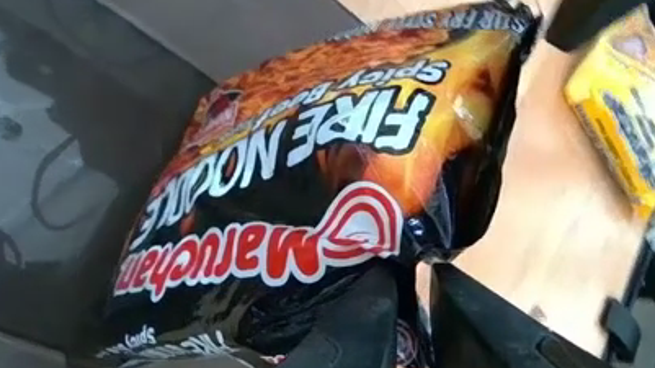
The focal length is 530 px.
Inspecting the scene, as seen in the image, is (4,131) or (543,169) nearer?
(4,131)

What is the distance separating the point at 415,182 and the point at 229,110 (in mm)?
90

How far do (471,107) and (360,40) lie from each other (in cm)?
5.4

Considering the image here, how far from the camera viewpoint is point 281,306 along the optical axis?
11.4 centimetres

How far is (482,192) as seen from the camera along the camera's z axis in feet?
0.390

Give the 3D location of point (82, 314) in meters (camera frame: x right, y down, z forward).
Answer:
(-0.087, 0.047, 0.194)

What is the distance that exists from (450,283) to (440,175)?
0.029m

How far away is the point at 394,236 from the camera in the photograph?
0.104 meters

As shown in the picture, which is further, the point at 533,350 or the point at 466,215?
the point at 466,215

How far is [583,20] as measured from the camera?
118 millimetres

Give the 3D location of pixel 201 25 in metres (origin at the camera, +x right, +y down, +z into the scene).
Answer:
(-0.053, -0.068, 0.233)

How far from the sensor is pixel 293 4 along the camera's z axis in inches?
10.21

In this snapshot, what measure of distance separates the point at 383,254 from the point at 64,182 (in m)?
0.141

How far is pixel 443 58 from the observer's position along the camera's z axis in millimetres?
134

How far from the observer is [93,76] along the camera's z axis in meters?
0.206

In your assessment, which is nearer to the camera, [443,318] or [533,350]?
[533,350]

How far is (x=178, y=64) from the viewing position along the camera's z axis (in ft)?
0.736

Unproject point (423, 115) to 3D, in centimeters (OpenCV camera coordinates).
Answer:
(2.2, -1.5, 11.9)

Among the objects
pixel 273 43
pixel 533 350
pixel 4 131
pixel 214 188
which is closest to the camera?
pixel 533 350

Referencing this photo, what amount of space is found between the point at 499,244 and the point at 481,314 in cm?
26.2

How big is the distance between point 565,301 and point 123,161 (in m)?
0.301

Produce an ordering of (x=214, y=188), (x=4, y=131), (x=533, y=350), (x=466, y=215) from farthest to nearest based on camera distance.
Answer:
(x=4, y=131) > (x=214, y=188) > (x=466, y=215) > (x=533, y=350)

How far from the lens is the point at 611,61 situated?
0.378 meters
